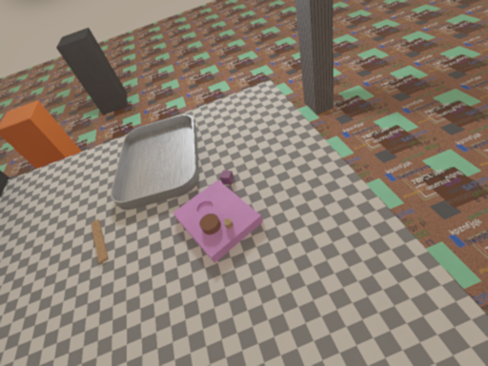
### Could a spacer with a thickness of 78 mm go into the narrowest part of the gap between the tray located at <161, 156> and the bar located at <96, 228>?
no

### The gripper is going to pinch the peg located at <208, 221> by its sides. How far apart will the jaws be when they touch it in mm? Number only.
38

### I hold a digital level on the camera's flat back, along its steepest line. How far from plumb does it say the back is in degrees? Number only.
45

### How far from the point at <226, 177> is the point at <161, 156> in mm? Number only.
241

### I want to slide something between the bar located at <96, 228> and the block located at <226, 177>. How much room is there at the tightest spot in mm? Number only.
281

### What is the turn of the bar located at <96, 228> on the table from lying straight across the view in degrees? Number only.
60

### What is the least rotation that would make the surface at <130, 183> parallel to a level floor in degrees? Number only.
0

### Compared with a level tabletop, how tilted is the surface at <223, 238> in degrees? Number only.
1

